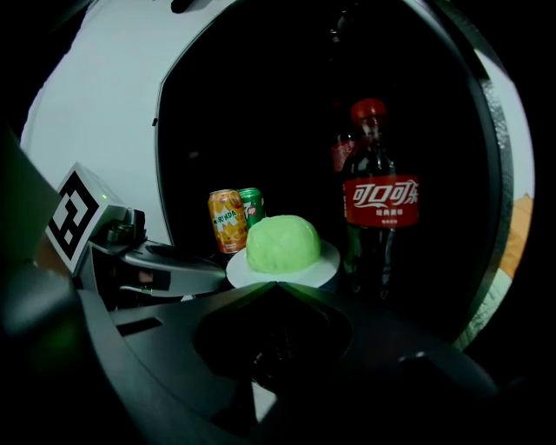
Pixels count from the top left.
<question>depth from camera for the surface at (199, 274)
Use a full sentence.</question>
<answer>In this image, the depth of the surface at (199, 274) is roughly 132mm.</answer>
